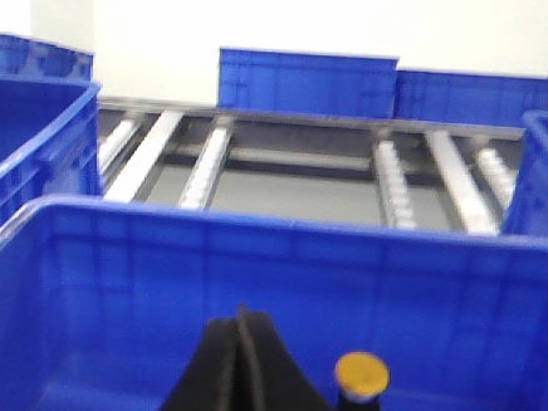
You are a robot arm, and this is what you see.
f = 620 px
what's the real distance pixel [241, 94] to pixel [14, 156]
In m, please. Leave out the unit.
1.001
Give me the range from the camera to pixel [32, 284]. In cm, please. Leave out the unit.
48.2
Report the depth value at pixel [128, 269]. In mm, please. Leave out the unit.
514
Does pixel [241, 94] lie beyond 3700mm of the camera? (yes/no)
no
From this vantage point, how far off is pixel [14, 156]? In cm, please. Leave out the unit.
56.8
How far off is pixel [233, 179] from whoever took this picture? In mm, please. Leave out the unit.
1110
